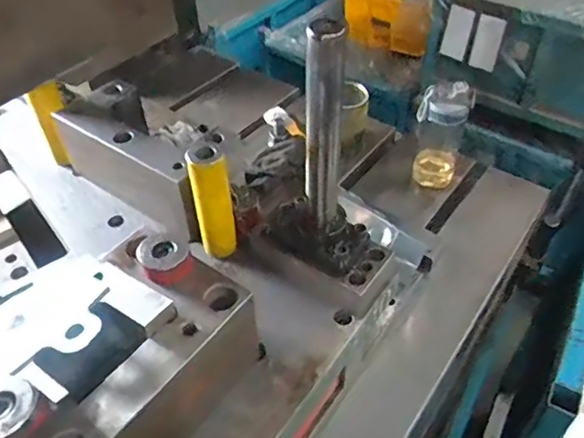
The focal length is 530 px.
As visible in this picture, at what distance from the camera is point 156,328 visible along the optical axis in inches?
17.66

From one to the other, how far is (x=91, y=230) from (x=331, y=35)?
0.432m

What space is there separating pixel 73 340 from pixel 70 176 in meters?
0.379

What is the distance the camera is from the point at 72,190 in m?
0.734

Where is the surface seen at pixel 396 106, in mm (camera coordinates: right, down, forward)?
(405, -436, 2055)

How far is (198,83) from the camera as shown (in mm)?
1135

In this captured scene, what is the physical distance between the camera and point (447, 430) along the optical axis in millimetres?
1011

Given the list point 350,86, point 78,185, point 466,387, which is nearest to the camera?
point 78,185

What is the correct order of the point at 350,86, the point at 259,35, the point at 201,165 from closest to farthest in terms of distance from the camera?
1. the point at 201,165
2. the point at 350,86
3. the point at 259,35

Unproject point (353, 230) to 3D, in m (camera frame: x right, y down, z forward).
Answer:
(0.065, 0.012, 0.560)

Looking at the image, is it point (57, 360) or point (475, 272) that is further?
point (475, 272)

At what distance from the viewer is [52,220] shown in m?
0.722

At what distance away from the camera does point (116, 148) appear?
0.625m

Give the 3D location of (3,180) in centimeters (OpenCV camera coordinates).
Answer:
(-41.6, -5.6, 79.0)

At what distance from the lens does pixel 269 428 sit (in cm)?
49.4

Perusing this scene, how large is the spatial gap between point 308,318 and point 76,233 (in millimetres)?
333

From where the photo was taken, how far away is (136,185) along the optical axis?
25.66 inches

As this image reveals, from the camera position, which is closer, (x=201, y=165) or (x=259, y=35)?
(x=201, y=165)

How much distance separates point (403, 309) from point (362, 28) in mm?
1745

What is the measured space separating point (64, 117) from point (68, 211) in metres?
0.128

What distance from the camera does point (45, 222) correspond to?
72.6 cm

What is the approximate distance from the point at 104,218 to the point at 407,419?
47.5cm
